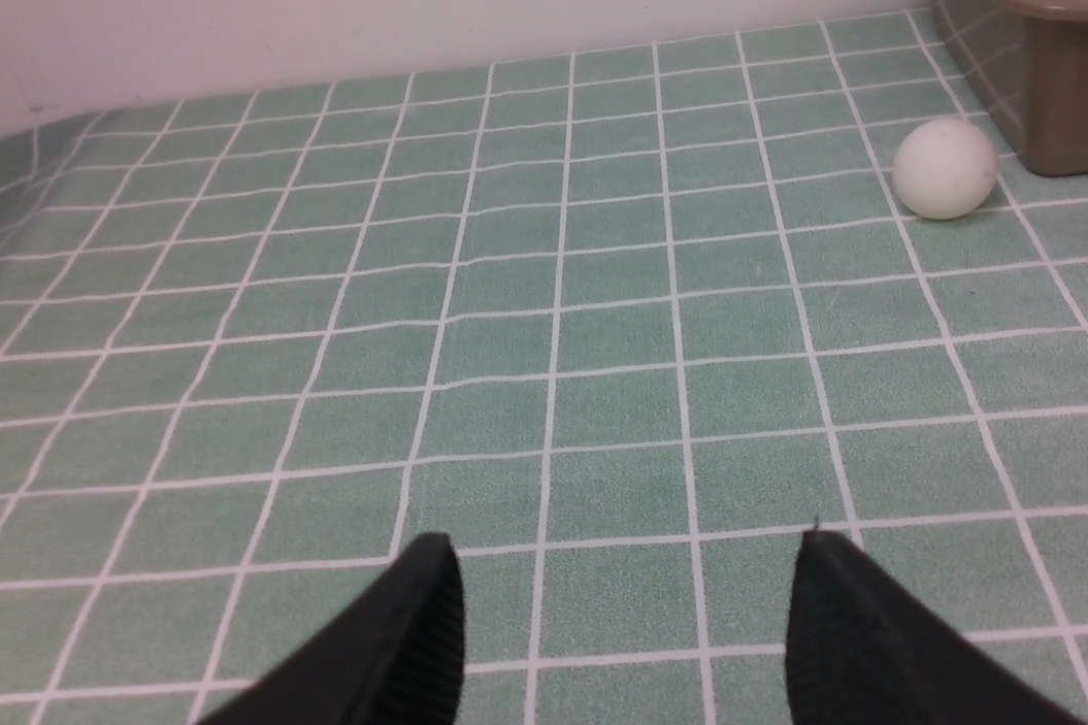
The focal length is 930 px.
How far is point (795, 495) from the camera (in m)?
0.292
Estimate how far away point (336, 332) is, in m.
0.378
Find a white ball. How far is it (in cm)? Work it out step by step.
Location: (947, 164)
Edge pixels: (945, 118), (945, 219)
Span in the image = 219 − 118 = 101 px
True span ≈ 4.0 cm
Depth = focal length × true span ÷ span in the image = 930 × 4.0 ÷ 101 = 36.8 cm
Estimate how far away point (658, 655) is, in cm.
25.7
